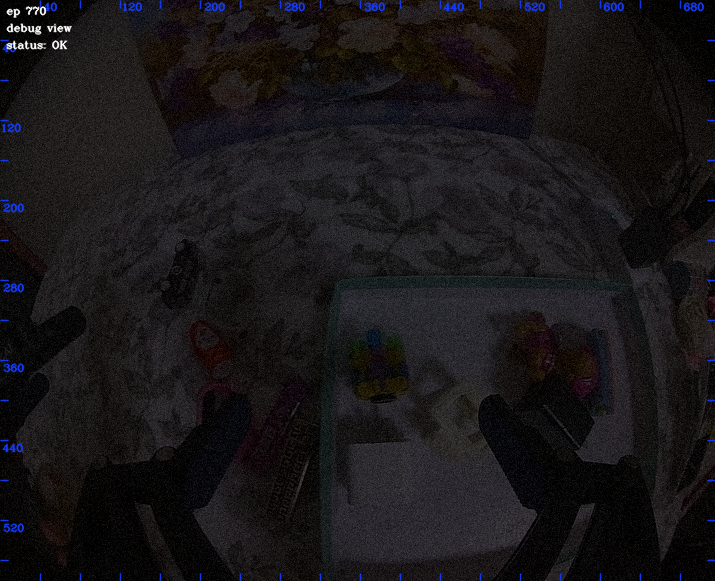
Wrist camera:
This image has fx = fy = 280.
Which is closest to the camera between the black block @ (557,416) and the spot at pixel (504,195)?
the black block @ (557,416)
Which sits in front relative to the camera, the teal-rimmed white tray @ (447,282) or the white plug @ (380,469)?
the white plug
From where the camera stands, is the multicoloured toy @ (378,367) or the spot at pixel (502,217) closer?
the multicoloured toy @ (378,367)
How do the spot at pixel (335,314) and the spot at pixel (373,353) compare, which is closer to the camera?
the spot at pixel (373,353)
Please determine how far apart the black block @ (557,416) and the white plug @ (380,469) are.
11.7cm
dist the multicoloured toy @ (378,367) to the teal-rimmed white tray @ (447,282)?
8.5cm
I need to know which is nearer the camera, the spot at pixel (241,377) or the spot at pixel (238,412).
the spot at pixel (238,412)
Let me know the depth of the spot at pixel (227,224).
27.2cm
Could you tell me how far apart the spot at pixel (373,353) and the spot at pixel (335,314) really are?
4.3cm
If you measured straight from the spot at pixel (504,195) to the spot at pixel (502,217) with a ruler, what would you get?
3.7cm
